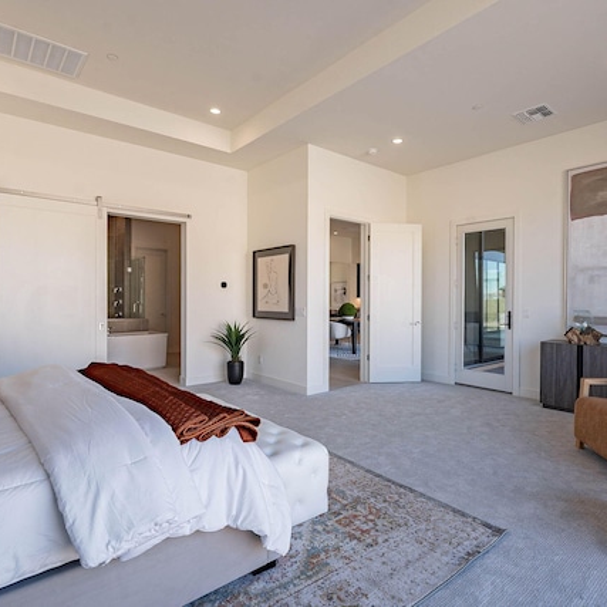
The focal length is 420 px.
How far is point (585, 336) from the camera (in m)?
4.234
